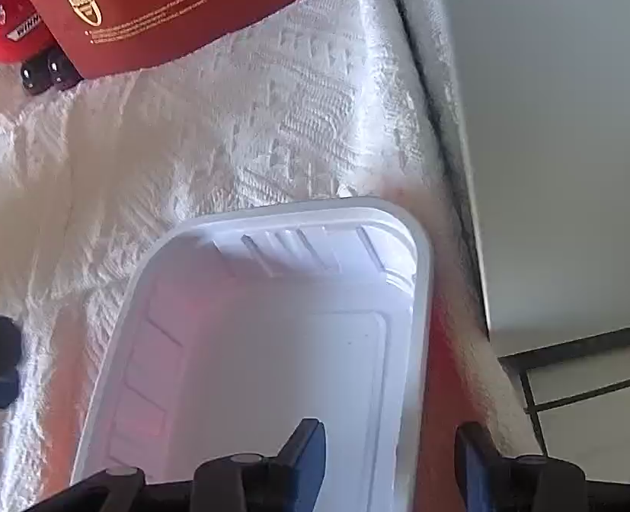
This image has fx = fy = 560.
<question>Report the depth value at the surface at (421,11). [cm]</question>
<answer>About 24.3 cm from the camera.</answer>
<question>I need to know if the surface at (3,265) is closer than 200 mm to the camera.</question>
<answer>no</answer>
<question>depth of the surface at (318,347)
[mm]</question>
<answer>Close to 185 mm.</answer>
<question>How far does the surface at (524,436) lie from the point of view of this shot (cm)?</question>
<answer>That's 14.8 cm.</answer>
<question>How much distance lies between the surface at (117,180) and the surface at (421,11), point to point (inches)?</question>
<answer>Estimated: 7.6 in.</answer>
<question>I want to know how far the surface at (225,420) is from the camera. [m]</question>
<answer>The camera is 0.183 m from the surface at (225,420).</answer>
